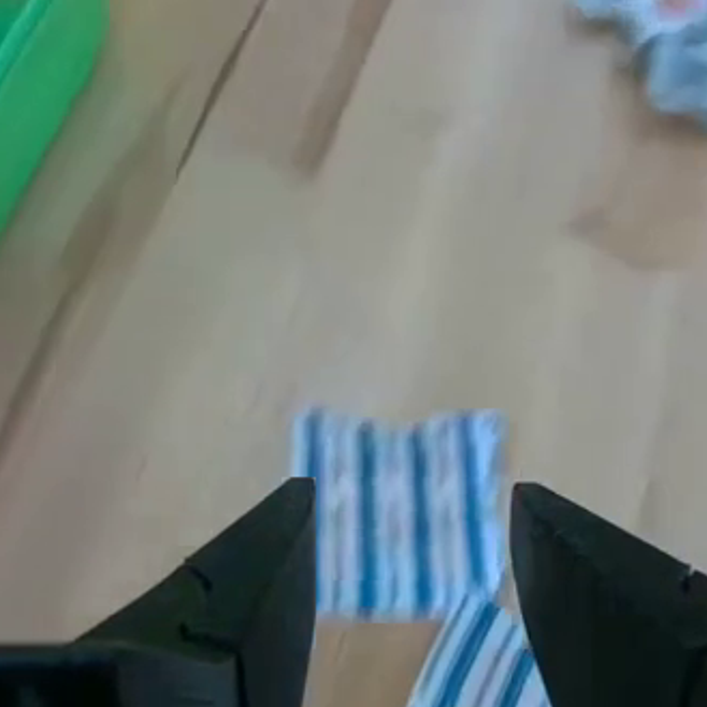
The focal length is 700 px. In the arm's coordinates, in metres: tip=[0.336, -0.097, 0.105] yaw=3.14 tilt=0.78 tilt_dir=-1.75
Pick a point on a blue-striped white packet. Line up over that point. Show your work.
Blue-striped white packet: pixel (409, 525)
Where the gripper would land: (337, 592)
Error right in the picture ≈ 0.021 m
Error up in the picture ≈ 0.019 m
Picture right, in the arm's axes = (cos(yaw), sin(yaw)) = (cos(3.14), sin(3.14)) = (-1.000, 0.002)
Picture up, in the arm's axes = (-sin(yaw), cos(yaw)) = (-0.002, -1.000)
Move = error right × picture right + error up × picture up = 0.021 × (-1.000, 0.002) + 0.019 × (-0.002, -1.000) = (-0.021, -0.019) m
Goal = tip + move = (0.336, -0.097) + (-0.021, -0.019) = (0.315, -0.116) m
Distance to move = √((-0.021)² + (-0.019)²) = 0.028 m
Lined up already (within 0.02 m)? 0.028 ≥ 0.02, so no
